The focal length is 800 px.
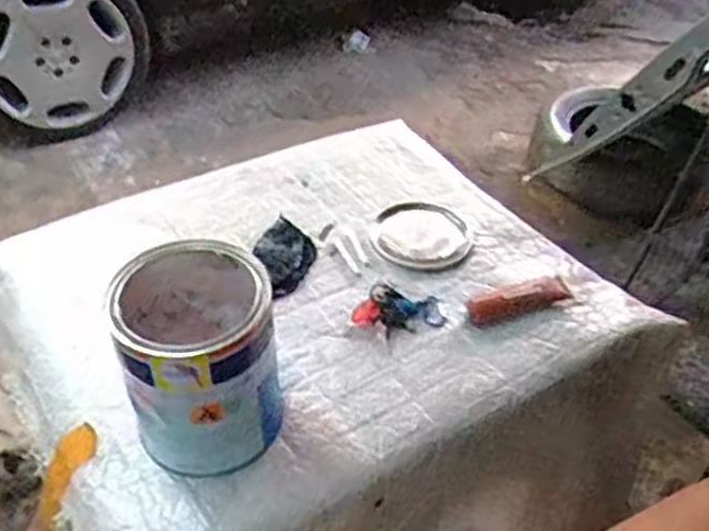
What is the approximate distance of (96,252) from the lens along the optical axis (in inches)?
44.35

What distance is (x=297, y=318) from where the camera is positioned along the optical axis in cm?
104.0

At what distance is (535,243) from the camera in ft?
3.984

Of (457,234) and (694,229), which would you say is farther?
(694,229)

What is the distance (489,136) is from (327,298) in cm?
187.8

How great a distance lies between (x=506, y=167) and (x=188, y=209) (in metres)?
1.684

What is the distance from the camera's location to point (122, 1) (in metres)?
2.611

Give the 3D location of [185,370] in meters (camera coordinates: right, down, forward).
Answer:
(-0.160, 0.099, 0.752)

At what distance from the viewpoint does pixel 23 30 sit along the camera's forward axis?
257.0 centimetres

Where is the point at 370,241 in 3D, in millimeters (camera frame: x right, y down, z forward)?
(24, -36, 1164)

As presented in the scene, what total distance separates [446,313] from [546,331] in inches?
5.23

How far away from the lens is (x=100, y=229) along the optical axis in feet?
3.850

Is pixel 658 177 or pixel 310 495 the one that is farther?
pixel 658 177

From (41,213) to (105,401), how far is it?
5.448 feet

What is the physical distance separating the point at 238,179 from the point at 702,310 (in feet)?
5.287

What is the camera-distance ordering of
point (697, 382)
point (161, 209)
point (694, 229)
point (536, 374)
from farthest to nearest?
point (694, 229), point (697, 382), point (161, 209), point (536, 374)

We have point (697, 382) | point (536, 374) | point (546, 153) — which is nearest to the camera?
point (536, 374)

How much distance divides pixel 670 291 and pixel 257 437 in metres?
1.772

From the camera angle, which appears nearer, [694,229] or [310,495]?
[310,495]

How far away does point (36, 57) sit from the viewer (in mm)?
2625

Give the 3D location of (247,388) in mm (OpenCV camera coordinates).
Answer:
(-112, 129, 835)

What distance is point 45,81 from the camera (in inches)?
105.95

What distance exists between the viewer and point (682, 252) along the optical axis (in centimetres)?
222.6
